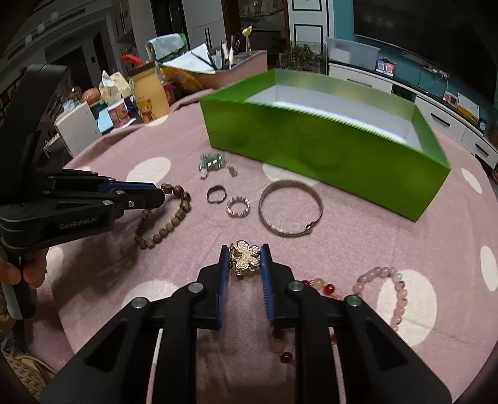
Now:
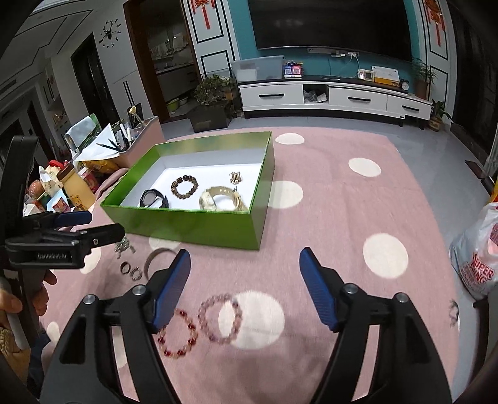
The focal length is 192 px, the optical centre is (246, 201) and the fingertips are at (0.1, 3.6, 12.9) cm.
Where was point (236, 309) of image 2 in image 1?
[400, 290]
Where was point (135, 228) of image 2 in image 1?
[240, 146]
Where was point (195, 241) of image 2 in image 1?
[340, 186]
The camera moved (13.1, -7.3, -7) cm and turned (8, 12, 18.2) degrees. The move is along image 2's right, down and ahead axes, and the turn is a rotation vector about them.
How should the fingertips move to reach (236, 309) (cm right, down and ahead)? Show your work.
Same point in image 1: (400, 290)
Lens distortion: too large to triangulate
Estimated depth ≈ 19.3 cm
Right of the camera ≈ -1.2 cm
Down from the camera ≈ 12.2 cm
Offset = (right, down, depth) − fingertips = (-1.2, 12.2, 19.3) − (0.1, 3.6, 12.9) = (-1.3, 8.6, 6.4) cm
If I closed now, would that point be between the fingertips? no
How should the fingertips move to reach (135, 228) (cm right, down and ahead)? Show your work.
Same point in image 1: (240, 146)
Lens distortion: too large to triangulate
Estimated depth ≈ 28.7 cm
Right of the camera ≈ -19.0 cm
Down from the camera ≈ 4.6 cm
Offset = (right, down, depth) − fingertips = (-19.0, 4.6, 28.7) − (0.1, 3.6, 12.9) = (-19.1, 1.0, 15.8) cm
If I closed now, would that point be between the fingertips? no
